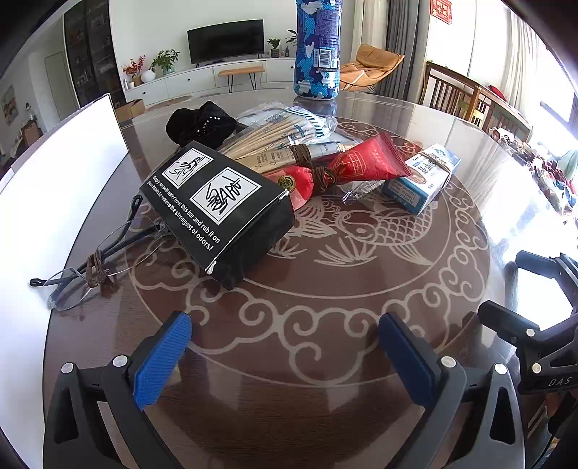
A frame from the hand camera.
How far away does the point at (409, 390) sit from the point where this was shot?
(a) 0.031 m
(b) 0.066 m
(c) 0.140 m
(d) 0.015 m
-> (b) 0.066 m
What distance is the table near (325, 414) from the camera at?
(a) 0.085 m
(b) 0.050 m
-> (a) 0.085 m
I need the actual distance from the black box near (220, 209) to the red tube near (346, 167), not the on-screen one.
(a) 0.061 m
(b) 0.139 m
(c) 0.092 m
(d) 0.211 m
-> (c) 0.092 m
